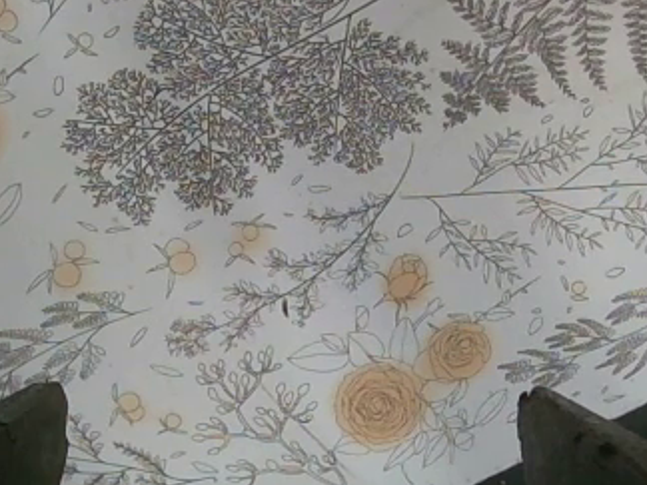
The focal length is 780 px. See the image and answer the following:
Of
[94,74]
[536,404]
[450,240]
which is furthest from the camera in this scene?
[450,240]

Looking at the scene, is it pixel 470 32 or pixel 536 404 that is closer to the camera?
pixel 536 404

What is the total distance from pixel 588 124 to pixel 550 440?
0.714 feet

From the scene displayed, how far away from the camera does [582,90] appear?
318mm

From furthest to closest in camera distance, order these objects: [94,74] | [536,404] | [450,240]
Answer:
[450,240] > [94,74] > [536,404]

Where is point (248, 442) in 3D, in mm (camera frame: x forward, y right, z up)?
(334, -33, -87)

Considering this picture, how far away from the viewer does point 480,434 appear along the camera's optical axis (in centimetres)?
34.0

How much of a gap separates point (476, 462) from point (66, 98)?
9.08 inches

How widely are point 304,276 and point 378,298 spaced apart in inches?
1.28

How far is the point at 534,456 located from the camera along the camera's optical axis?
5.46 inches

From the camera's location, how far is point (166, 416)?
1.080ft

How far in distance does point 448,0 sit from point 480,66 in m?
0.028

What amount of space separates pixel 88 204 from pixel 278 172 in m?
0.077

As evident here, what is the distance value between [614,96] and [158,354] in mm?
213

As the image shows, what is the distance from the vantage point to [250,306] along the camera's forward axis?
32.4cm

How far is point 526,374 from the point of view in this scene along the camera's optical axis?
337 millimetres

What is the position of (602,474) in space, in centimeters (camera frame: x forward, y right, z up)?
(10.7, 3.9, -3.2)

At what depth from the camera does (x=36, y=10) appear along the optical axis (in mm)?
299

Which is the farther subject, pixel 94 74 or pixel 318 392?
pixel 318 392

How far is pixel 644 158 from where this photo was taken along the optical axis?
1.064ft

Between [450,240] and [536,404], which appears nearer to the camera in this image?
[536,404]

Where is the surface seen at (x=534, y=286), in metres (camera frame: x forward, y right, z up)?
(0.330, 0.088, -0.019)

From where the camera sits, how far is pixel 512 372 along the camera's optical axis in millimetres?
336
